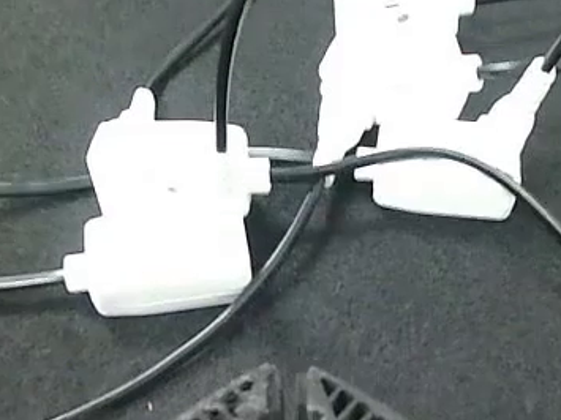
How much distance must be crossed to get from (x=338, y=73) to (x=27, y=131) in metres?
0.112

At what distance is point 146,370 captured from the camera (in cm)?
21.1

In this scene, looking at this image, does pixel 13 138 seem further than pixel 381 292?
Yes

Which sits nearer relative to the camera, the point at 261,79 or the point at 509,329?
the point at 509,329

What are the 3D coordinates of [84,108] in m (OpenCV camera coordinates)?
(-0.070, -0.036, 0.269)

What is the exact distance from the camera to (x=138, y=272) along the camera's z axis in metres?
0.218

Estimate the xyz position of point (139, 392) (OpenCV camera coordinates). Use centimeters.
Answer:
(-4.1, 5.3, 20.8)

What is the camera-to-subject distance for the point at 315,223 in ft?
0.781

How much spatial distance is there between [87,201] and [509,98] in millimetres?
143

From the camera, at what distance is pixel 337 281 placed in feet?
0.739

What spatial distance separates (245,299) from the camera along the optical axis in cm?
22.2

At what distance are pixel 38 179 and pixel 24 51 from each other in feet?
0.204

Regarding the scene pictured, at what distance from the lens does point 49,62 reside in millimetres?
283

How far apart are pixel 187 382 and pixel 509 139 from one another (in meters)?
0.127

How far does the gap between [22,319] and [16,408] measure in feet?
0.092

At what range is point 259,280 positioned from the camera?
0.224 metres

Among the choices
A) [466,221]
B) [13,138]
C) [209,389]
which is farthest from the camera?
[13,138]

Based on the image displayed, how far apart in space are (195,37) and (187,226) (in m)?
0.097

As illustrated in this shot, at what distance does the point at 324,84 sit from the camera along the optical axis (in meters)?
0.261

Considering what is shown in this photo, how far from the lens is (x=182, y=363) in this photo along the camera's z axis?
0.696 feet

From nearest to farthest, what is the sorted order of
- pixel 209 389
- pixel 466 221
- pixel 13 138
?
1. pixel 209 389
2. pixel 466 221
3. pixel 13 138

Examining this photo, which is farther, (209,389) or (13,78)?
(13,78)

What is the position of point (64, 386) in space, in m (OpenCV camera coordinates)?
(-0.062, 0.051, 0.210)
